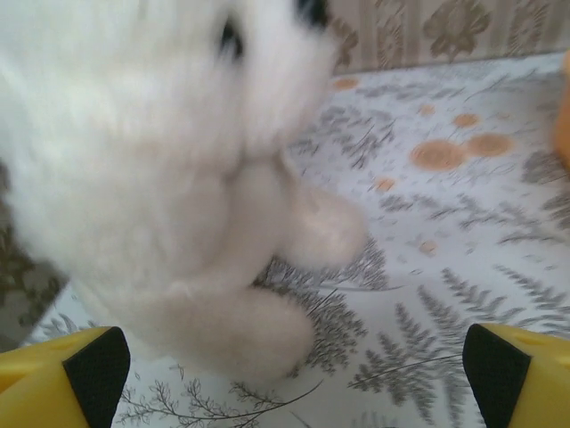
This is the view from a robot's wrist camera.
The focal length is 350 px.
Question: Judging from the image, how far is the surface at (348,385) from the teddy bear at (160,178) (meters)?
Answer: about 0.144 m

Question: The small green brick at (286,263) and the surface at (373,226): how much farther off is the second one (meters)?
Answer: small green brick not found

